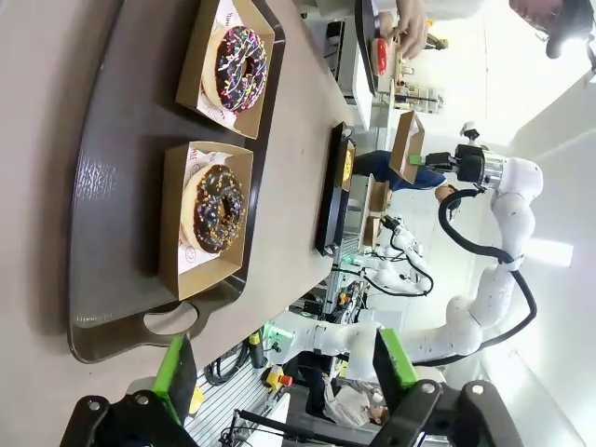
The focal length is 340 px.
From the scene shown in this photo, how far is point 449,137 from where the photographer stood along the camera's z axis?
14.275 feet

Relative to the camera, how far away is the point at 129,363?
11.18 inches

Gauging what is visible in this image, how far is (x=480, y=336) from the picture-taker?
0.818 meters

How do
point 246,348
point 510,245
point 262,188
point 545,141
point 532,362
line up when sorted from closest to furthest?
1. point 262,188
2. point 510,245
3. point 246,348
4. point 532,362
5. point 545,141

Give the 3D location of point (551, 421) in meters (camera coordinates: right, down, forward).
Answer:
(1.978, 1.503, 1.741)

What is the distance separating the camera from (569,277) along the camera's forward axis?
2161mm

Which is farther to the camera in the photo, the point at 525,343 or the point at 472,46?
the point at 472,46

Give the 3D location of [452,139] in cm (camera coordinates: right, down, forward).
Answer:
(220.6, -126.0, 434.1)

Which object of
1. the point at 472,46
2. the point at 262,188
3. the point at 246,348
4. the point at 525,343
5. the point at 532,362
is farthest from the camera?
the point at 472,46

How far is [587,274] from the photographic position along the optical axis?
190.8 centimetres

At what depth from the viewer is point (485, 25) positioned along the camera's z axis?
3.909 meters

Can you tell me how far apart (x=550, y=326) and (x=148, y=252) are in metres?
3.197

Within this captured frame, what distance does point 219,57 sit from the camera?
287mm

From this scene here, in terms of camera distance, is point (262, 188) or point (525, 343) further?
point (525, 343)

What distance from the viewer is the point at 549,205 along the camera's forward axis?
2718 millimetres

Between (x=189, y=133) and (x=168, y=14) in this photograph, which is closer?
(x=168, y=14)

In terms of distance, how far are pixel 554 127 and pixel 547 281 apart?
64.54 inches

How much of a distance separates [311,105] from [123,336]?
1.937 ft

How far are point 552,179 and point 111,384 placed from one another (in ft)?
12.382

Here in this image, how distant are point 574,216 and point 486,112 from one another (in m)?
2.424

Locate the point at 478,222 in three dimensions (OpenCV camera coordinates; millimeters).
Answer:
(2593, -82, 4354)

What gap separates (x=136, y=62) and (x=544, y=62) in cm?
489.0

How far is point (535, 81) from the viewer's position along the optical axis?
3566 millimetres
